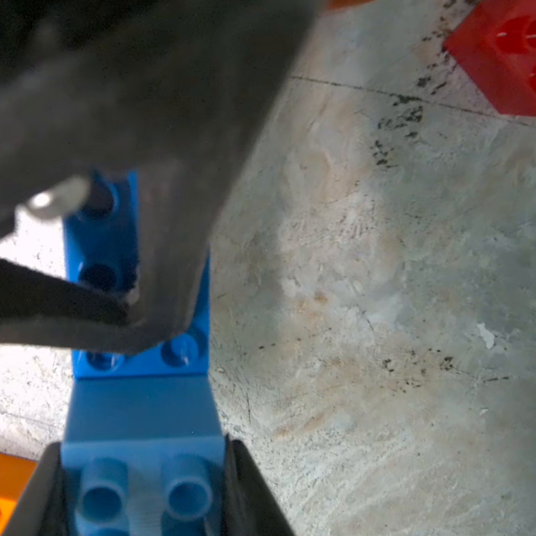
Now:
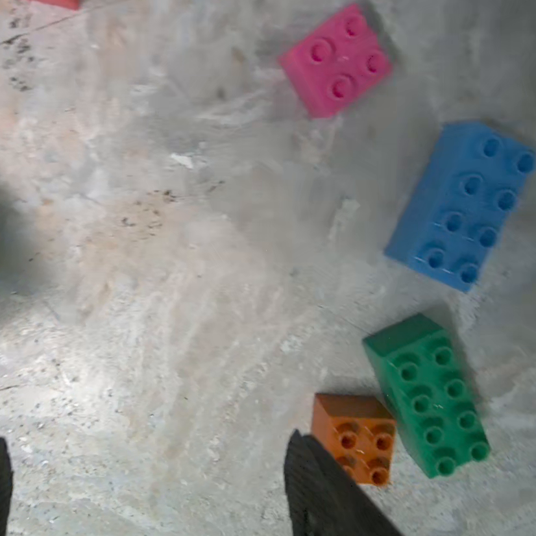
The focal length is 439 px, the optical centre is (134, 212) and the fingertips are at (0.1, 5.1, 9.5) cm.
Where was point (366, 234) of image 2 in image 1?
out of view
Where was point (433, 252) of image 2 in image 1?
out of view
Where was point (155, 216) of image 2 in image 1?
[419, 374]
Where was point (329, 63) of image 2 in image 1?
out of view
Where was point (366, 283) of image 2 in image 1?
out of view
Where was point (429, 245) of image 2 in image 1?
out of view
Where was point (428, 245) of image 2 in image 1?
out of view
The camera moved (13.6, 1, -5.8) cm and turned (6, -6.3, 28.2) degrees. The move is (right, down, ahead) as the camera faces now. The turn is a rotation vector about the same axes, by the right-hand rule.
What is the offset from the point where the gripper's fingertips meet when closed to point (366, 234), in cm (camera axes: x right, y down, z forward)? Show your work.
In image 1: out of view, so can't triangulate
Estimated depth ≈ 21.1 cm
Right of the camera = (x - centre x) * depth / focal length = (366 - 134) * 21.1 / 439 = 11.2 cm
Down from the camera = (y - centre y) * depth / focal length = (234 - 212) * 21.1 / 439 = 1.1 cm
Offset = (right, down, depth) - fingertips = (11.2, 1.1, 21.1) - (0.1, 5.1, 9.5) = (11.1, -4.0, 11.6) cm
Is that point where the fingertips would close? no
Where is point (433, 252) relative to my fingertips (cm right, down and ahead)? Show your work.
In image 1: out of view, so can't triangulate
Estimated depth ≈ 18.9 cm
Right of the camera = (x - centre x) * depth / focal length = (433 - 134) * 18.9 / 439 = 12.9 cm
Down from the camera = (y - centre y) * depth / focal length = (252 - 212) * 18.9 / 439 = 1.7 cm
Offset = (right, down, depth) - fingertips = (12.9, 1.7, 18.9) - (0.1, 5.1, 9.5) = (12.8, -3.4, 9.4) cm
Is that point where the fingertips would close? no
